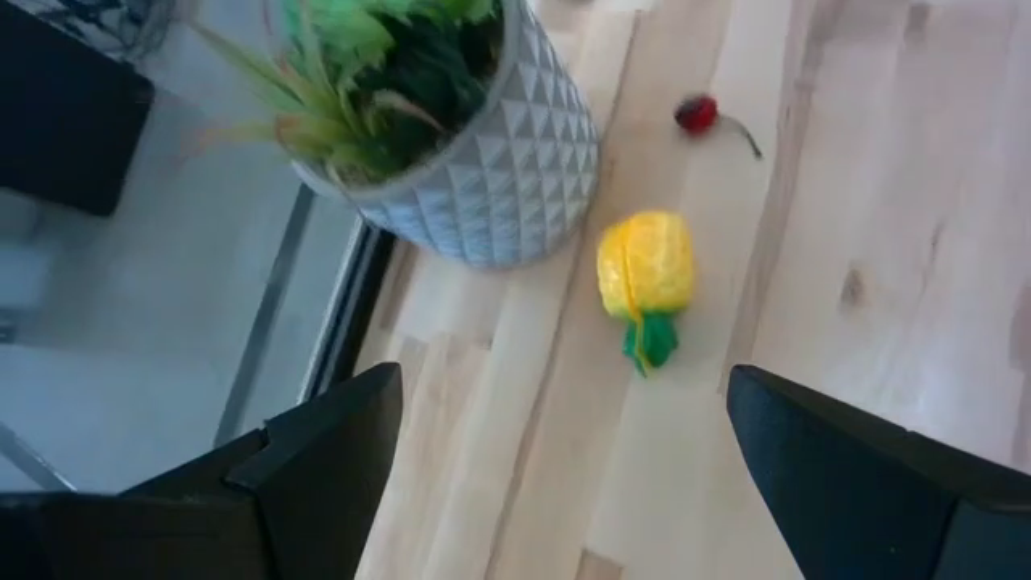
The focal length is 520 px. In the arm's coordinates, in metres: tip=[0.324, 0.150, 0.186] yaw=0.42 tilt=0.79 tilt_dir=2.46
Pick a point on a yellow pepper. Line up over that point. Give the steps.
Yellow pepper: pixel (646, 258)
Spot straight below the gripper: (687, 438)
Error right in the image ≈ -0.004 m
Error up in the image ≈ 0.081 m
Image right, in the arm's axes = (cos(yaw), sin(yaw)) = (cos(0.42), sin(0.42)) = (0.913, 0.408)
Image up, in the arm's axes = (-sin(yaw), cos(yaw)) = (-0.408, 0.913)
Move = error right × image right + error up × image up = -0.004 × (0.913, 0.408) + 0.081 × (-0.408, 0.913) = (-0.037, 0.072) m
Goal = tip + move = (0.324, 0.150) + (-0.037, 0.072) = (0.287, 0.222) m
Length of the move = √((-0.037)² + 0.072²) = 0.081 m
Already lined up (within 0.02 m)? 0.081 ≥ 0.02, so no
